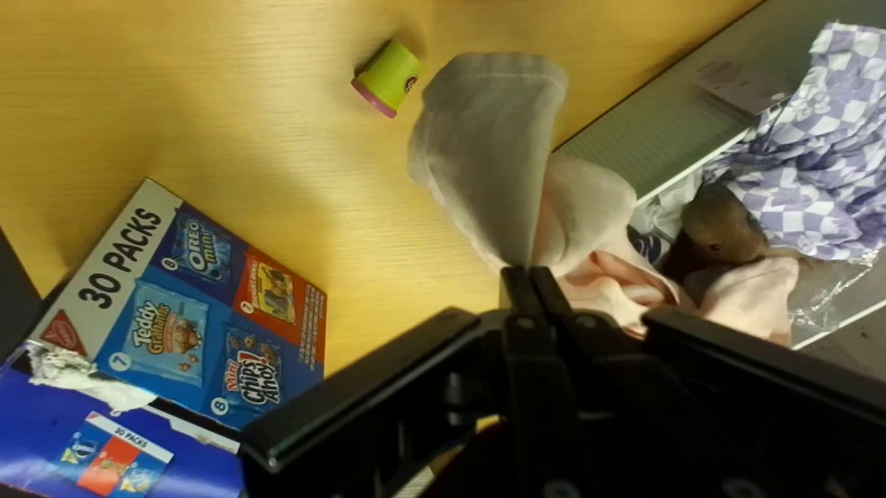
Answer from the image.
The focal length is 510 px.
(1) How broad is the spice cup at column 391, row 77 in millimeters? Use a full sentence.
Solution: The width across the spice cup at column 391, row 77 works out to 59 mm.
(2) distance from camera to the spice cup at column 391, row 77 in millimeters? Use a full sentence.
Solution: The spice cup at column 391, row 77 has a depth from the camera of 449 mm.
